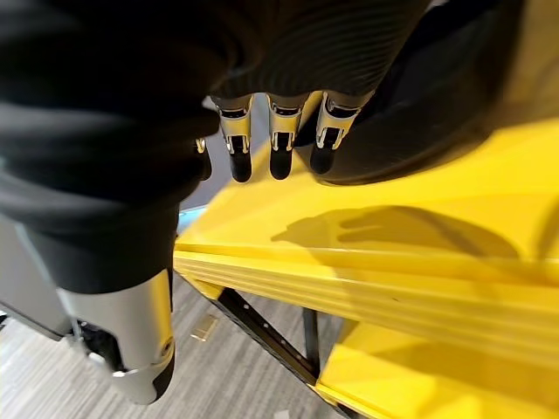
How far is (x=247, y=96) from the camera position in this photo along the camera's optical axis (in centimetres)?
11.4

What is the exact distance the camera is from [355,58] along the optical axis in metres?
0.079

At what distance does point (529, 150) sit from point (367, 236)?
0.093 metres

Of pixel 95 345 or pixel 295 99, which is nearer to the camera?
pixel 95 345

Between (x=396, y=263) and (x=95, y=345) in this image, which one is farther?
(x=396, y=263)

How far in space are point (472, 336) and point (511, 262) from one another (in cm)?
3.6

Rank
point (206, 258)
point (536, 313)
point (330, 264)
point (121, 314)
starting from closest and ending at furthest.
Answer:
point (121, 314), point (536, 313), point (330, 264), point (206, 258)

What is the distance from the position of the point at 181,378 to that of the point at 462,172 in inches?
40.22

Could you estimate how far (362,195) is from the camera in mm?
197

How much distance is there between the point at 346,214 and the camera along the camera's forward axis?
193mm

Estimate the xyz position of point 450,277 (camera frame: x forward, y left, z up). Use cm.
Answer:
(12.7, -8.4, -2.5)

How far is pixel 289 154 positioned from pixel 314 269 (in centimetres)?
7.3

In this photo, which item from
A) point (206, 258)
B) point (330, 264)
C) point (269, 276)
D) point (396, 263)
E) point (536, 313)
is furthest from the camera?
point (206, 258)

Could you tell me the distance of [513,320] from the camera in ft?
0.338

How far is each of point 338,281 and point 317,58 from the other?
0.119m

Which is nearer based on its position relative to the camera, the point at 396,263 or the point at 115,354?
the point at 115,354

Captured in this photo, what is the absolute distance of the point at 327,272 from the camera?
0.551ft

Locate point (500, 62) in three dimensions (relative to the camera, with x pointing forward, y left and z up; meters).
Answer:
(0.179, -0.153, 0.105)

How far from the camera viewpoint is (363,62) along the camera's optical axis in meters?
0.080

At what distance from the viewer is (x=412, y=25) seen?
0.074 meters

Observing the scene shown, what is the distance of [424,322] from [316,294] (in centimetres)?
6.6

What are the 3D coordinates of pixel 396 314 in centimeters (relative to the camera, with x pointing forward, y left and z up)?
(14.3, -6.8, -4.7)

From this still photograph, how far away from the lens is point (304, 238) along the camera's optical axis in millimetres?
198
